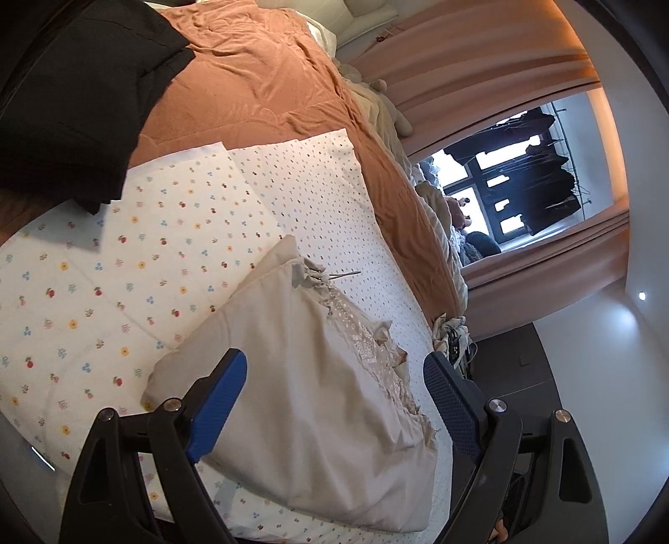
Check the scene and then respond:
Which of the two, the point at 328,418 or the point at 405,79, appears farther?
the point at 405,79

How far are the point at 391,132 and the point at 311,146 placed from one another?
0.66m

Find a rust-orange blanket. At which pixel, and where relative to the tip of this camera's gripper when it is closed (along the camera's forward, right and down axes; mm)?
(259, 80), offset (307, -169, -506)

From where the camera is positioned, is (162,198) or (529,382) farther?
(529,382)

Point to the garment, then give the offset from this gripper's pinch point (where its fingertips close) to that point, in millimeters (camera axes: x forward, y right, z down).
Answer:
(301,402), offset (127, -34, 96)

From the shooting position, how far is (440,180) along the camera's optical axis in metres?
2.25

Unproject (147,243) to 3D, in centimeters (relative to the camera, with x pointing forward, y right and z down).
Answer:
(18.5, -16.8, -3.5)

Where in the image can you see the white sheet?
(105, 272)

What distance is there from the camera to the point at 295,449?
218mm

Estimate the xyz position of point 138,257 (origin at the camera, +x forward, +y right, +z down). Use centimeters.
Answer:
(17.4, -17.0, -2.2)

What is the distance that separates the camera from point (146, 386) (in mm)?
144

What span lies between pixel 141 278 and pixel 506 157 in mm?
2646

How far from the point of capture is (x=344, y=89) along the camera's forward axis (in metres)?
0.67

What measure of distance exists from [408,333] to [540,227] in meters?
1.89

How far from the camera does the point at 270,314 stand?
0.27 metres

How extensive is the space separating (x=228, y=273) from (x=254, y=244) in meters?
0.07

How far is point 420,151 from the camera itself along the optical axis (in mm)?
1358

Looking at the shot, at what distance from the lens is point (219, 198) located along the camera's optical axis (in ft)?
0.94

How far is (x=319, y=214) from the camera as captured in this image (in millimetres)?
530

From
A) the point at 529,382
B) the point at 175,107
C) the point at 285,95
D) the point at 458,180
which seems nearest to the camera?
the point at 175,107
